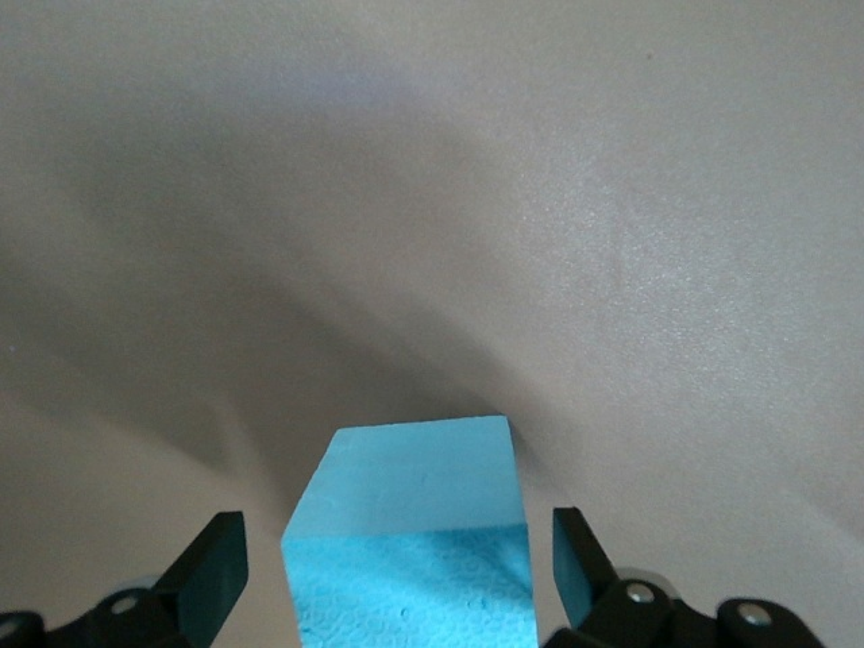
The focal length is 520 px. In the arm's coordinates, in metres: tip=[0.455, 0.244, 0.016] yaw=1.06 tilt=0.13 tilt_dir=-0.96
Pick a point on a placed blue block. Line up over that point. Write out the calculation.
Placed blue block: at (407, 539)
Where the gripper would land: (400, 516)
Gap right in the picture ≈ 0.007 m
Gap up in the picture ≈ 0.021 m, after correcting for the viewing angle (in raw pixels, the point is below the landing spot)
Picture right, in the arm's axes = (cos(yaw), sin(yaw)) = (cos(1.06), sin(1.06)) = (0.489, 0.872)
Picture up, in the arm's axes = (-sin(yaw), cos(yaw)) = (-0.872, 0.489)
Move = gap right * picture right + gap up * picture up = 0.007 * (0.489, 0.872) + 0.021 * (-0.872, 0.489) = (-0.015, 0.016) m
New position = tip + move = (0.455, 0.244) + (-0.015, 0.016) = (0.440, 0.260) m
Distance to move = sqrt((-0.015)^2 + 0.016^2) = 0.022 m
Lined up to begin with (within 0.02 m)? 0.022 >= 0.02, so no
